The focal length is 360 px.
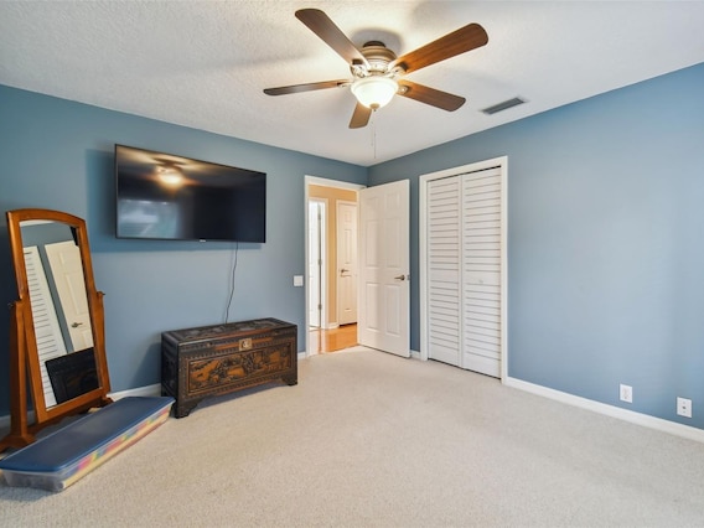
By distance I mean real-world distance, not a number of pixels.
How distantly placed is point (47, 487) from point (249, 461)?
39.3 inches

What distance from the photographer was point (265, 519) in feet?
5.45

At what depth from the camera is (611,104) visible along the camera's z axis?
2.58 m

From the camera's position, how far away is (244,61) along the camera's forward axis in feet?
7.38

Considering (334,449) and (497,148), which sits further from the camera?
(497,148)

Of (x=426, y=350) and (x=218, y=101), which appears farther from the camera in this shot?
(x=426, y=350)

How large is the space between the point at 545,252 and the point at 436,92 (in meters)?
1.77

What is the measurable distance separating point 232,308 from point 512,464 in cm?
277

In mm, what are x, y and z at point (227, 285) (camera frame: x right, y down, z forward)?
(-1245, 218, 3620)

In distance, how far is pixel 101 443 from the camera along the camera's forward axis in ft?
6.91

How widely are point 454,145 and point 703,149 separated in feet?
6.59

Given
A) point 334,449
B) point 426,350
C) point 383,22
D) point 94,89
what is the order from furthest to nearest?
point 426,350, point 94,89, point 334,449, point 383,22

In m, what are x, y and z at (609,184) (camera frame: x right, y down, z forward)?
(1.95, -0.60, 2.62)

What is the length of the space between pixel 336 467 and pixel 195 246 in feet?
7.81

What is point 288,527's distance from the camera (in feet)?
5.30

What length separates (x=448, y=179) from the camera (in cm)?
384

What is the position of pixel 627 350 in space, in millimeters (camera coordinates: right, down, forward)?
(2030, 633, 2541)

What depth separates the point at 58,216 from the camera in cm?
261

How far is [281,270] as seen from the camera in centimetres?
401

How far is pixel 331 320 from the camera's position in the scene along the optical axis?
19.9ft

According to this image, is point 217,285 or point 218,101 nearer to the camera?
point 218,101

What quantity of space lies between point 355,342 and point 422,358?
1.18 m

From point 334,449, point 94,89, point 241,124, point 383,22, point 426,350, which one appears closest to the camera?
point 383,22
